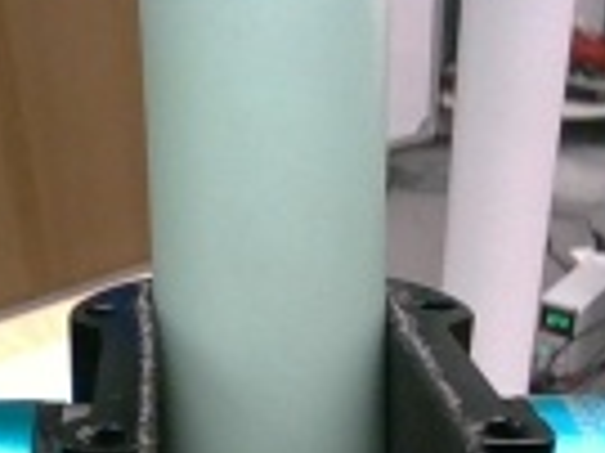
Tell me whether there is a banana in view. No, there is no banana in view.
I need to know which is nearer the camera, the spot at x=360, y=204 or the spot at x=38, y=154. the spot at x=360, y=204
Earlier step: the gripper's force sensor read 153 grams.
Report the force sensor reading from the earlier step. The force sensor read 153 grams.
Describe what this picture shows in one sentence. A smooth, pale green, upright cylindrical object sits between two black gripper jaws, with a white post and a cluttered grey area behind it.
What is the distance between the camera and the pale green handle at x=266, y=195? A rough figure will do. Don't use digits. nine centimetres
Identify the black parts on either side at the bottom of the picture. They are the jaws of the gripper.
